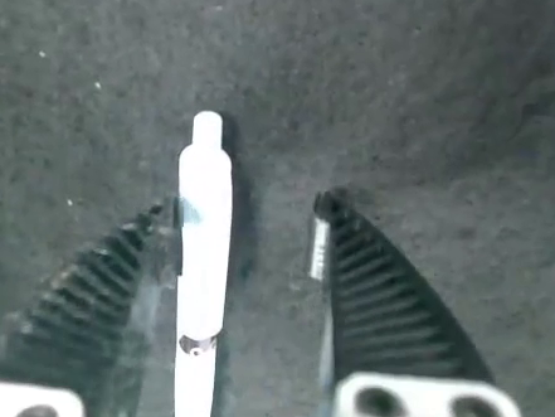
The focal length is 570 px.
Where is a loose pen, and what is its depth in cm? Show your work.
Position in the image: (205, 247)
Endpoints: (177, 279), (227, 280)
Size in pixels = √((227 - 177)² + (280 - 279)²) = 50 px
Real size ≈ 1.2 cm
Distance from the camera = focal length · real size / size in pixels = 570 · 1.2 / 50 = 13.7 cm
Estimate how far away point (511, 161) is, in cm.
12.0
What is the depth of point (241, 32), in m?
0.108
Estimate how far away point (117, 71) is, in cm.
11.5
